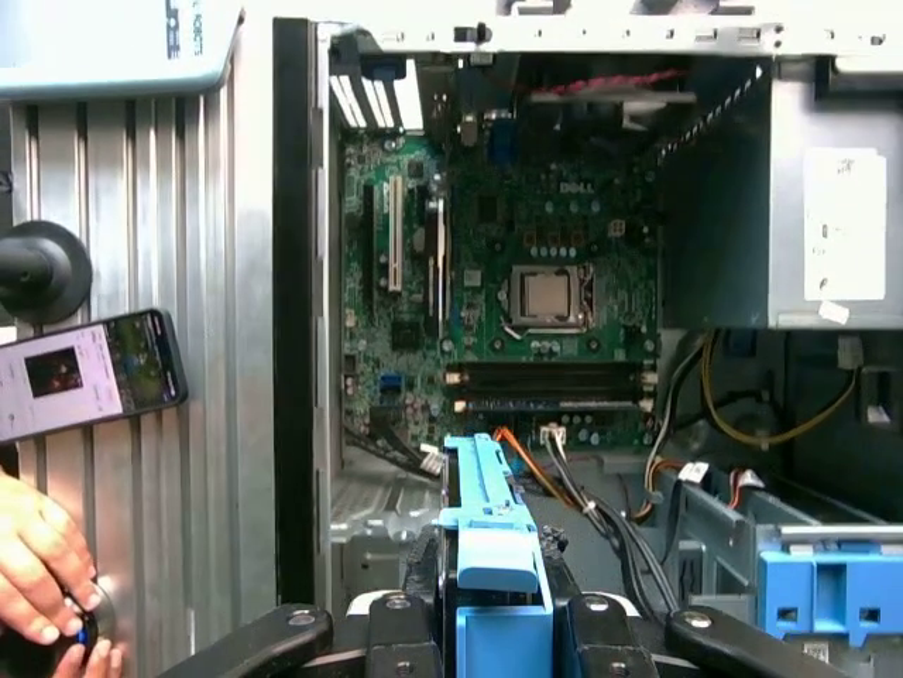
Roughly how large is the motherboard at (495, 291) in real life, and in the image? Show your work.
True span ≈ 24.4 cm
Edge pixels: (343, 289), (656, 294)
Span in pixels = sqrt((656 - 343)^2 + (294 - 289)^2) = 313 px
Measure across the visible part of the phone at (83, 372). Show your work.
True span ≈ 7.7 cm
Edge pixels: (73, 328), (95, 423)
Span in pixels = sqrt((95 - 73)^2 + (423 - 328)^2) = 98 px
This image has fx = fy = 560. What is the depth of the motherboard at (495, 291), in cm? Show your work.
Distance from the camera = focal length * true span / span in pixels = 560 * 24.4 / 313 = 43.7 cm
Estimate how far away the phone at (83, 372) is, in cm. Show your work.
Distance from the camera = focal length * true span / span in pixels = 560 * 7.7 / 98 = 44.0 cm
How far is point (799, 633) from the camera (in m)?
0.288
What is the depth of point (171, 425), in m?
0.452
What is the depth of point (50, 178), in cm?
44.6
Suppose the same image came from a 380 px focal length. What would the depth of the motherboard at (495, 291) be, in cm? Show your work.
Distance from the camera = focal length * true span / span in pixels = 380 * 24.4 / 313 = 29.6 cm
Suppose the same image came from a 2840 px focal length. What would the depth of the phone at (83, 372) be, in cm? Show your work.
Distance from the camera = focal length * true span / span in pixels = 2840 * 7.7 / 98 = 223.1 cm
